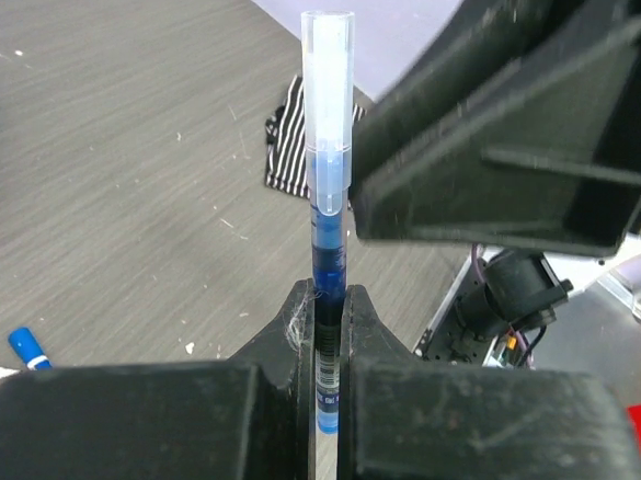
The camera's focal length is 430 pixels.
1. Pixel (208, 125) or pixel (503, 143): which one is nearer the camera?
Pixel (503, 143) sits closer.
2. What's the extra depth of pixel (141, 298) beyond pixel (210, 457)?
About 395 mm.
3. Is pixel (341, 56) at less than 200 mm from the camera?
Yes.
4. Any idea how far pixel (503, 143) is from pixel (141, 298)?
Just about 400 mm.
5. I want to know how far pixel (210, 457) is from pixel (341, 56).
My estimate is 78 mm.
6. What depth does the camera see pixel (300, 208) at?
559 mm or so.
